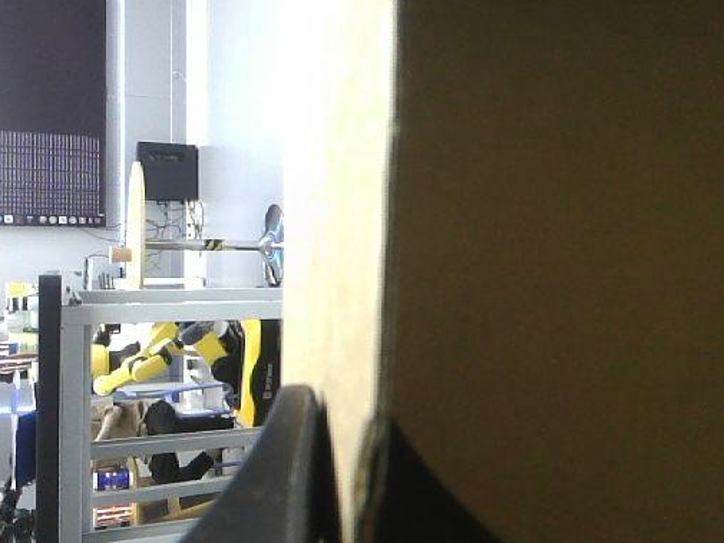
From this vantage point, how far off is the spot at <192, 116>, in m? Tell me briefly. In this image, the depth of the spot at <192, 116> is roughly 4.21 m.
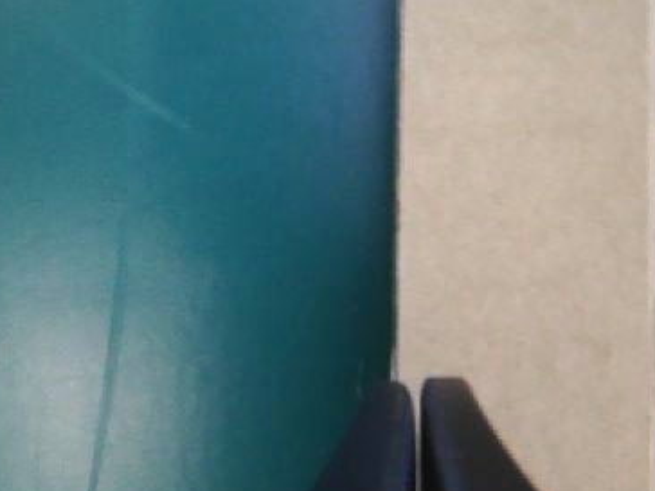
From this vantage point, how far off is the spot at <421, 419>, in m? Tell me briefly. In this image, the depth of the spot at <421, 419> is roughly 0.10 m.
